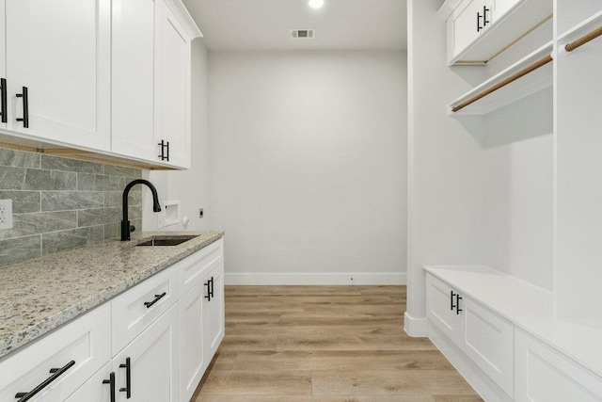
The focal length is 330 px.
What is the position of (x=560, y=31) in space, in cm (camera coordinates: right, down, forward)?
(116, -76, 147)

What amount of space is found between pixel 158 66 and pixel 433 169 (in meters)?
2.06

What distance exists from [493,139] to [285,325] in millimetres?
2244

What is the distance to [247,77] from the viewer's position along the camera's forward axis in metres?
4.02

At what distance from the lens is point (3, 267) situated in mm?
1237

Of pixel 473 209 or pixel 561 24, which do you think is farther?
pixel 473 209

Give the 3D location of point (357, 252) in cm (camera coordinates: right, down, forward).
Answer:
(70, 64, 404)

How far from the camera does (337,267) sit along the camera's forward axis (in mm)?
4051

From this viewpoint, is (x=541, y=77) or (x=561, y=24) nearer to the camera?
(x=561, y=24)

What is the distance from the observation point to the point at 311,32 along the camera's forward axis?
3545 mm

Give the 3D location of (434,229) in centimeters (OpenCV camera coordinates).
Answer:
(105, 22, 259)

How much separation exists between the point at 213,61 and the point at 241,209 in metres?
1.83

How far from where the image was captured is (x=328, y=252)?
4051 millimetres

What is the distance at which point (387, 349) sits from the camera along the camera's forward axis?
2404 mm

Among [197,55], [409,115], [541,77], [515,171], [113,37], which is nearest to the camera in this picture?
[113,37]

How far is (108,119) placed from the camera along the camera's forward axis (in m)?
1.42

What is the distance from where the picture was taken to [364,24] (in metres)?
3.40

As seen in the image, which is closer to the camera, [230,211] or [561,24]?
[561,24]

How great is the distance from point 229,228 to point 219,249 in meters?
1.79

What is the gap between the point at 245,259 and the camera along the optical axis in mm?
4047

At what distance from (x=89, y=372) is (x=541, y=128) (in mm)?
2518

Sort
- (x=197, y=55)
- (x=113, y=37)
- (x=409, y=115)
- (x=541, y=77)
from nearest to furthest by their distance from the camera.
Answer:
(x=113, y=37) < (x=541, y=77) < (x=409, y=115) < (x=197, y=55)

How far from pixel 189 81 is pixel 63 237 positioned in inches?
54.8
